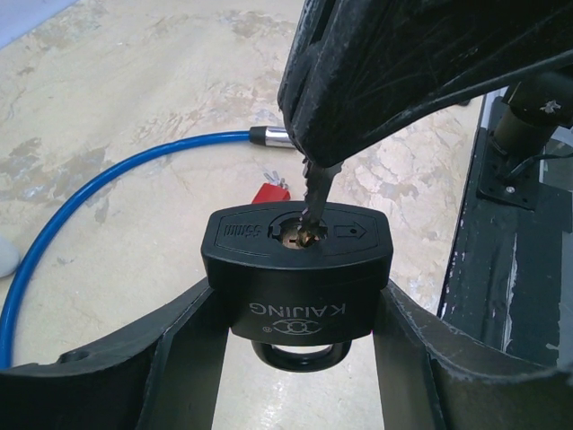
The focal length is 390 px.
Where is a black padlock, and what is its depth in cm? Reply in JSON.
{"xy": [298, 291], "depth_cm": 11.1}
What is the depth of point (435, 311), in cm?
38.3
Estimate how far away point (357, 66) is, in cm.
7.0
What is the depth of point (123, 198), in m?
0.43
